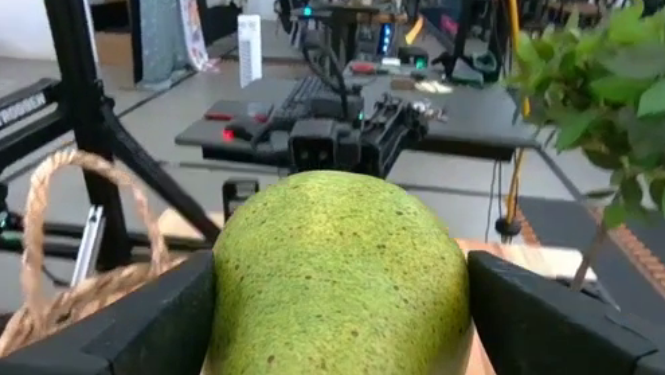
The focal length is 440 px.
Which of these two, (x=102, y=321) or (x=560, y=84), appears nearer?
(x=102, y=321)

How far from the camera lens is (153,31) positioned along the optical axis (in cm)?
396.8

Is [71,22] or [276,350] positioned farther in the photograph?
[71,22]

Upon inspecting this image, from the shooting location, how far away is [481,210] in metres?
2.557

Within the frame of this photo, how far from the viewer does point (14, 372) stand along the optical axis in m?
0.039

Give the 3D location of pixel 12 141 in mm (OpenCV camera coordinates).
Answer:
(-507, -73, 657)

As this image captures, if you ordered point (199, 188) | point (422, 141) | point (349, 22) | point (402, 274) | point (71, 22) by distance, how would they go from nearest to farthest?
1. point (402, 274)
2. point (71, 22)
3. point (422, 141)
4. point (199, 188)
5. point (349, 22)

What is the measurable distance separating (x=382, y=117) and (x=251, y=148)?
0.408m

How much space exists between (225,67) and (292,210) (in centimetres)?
495.1

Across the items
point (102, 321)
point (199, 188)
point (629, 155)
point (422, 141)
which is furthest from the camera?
point (199, 188)

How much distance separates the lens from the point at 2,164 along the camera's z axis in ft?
2.142

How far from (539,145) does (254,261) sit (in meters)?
0.898

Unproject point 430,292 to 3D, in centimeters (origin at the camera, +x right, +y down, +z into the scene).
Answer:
(2.0, 2.2, 9.1)

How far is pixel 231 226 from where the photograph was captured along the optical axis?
0.352 ft

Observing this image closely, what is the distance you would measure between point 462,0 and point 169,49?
4.054 meters

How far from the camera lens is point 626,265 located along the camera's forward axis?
220.1 centimetres

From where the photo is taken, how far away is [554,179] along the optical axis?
10.204 ft

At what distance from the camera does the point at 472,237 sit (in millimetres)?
2284

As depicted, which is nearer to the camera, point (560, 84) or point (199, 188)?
point (560, 84)

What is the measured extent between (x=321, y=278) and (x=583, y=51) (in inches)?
15.47

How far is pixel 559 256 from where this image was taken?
776mm

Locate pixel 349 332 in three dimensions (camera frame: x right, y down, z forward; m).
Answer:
(0.003, 0.027, 0.080)

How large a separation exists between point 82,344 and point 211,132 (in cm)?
101.0
